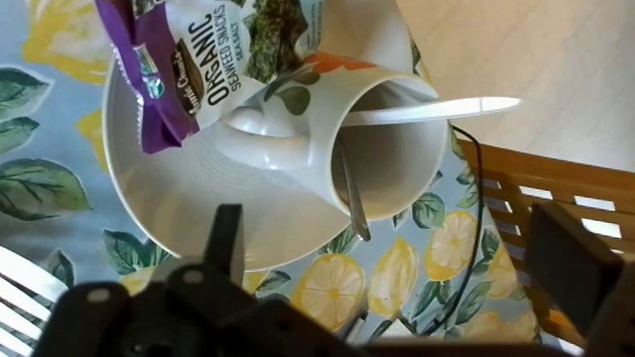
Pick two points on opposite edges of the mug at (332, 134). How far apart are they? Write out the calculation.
True size ≈ 7.5 cm
Endpoints: (307, 188), (367, 62)
Apparent size = √((367 − 307)² + (188 − 62)²) = 140 px
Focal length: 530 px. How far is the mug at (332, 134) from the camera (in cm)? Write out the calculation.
Distance from the camera = focal length × true size ÷ apparent size = 530 × 7.5 ÷ 140 = 28.4 cm
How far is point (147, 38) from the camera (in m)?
0.220
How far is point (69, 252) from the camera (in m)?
0.315
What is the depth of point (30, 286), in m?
0.300
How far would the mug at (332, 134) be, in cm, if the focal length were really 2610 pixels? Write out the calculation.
Distance from the camera = focal length × true size ÷ apparent size = 2610 × 7.5 ÷ 140 = 139.8 cm
